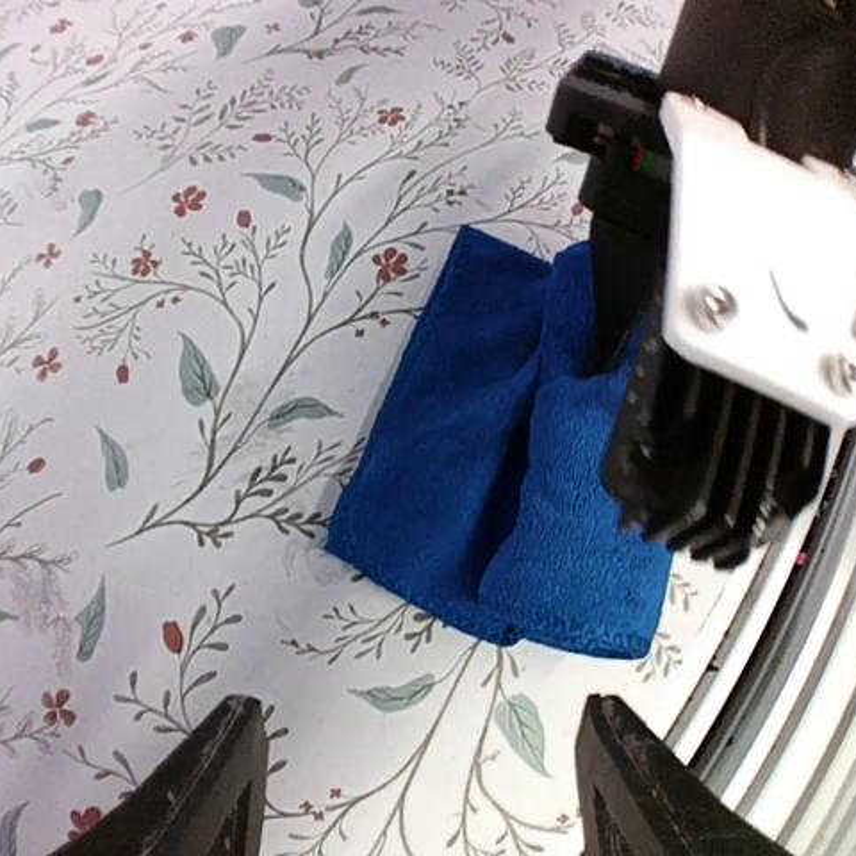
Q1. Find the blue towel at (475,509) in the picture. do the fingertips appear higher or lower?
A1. lower

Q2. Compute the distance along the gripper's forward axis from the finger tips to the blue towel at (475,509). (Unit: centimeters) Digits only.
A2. 10.1

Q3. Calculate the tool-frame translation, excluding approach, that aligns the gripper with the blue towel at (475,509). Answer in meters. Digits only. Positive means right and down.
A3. (0.017, 0.023)

